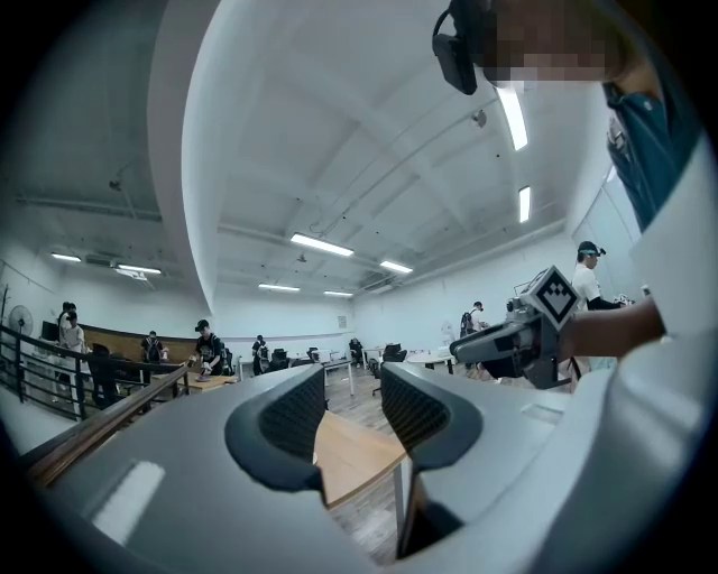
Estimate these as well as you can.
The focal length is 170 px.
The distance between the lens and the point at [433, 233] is 181.6 inches.
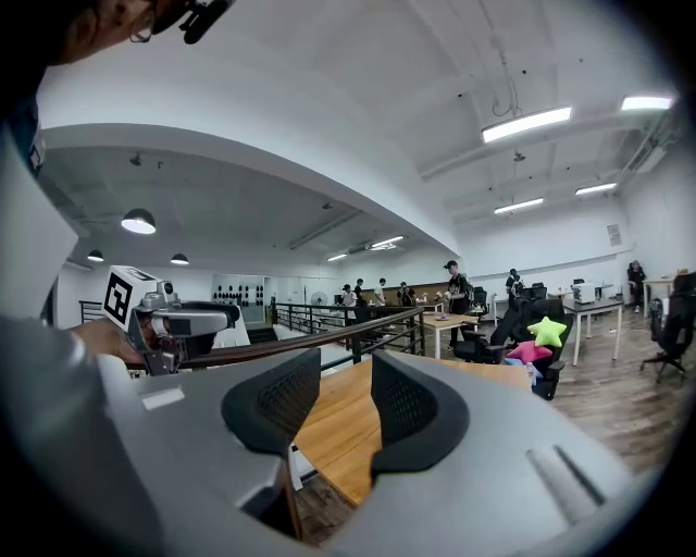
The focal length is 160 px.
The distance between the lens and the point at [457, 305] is 107.9 inches.
